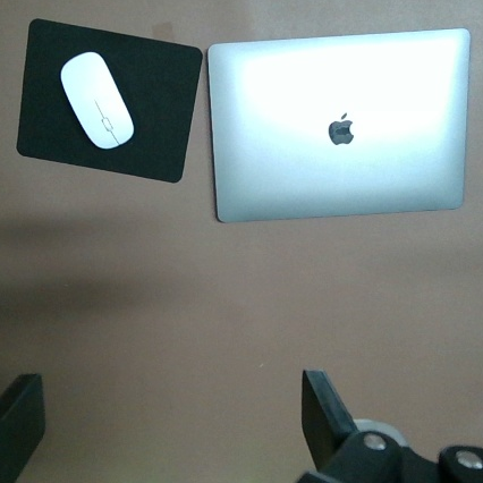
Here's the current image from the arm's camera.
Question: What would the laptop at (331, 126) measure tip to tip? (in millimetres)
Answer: 305 mm

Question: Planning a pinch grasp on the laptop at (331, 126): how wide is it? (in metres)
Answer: 0.21 m

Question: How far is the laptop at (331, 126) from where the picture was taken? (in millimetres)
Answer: 524 mm

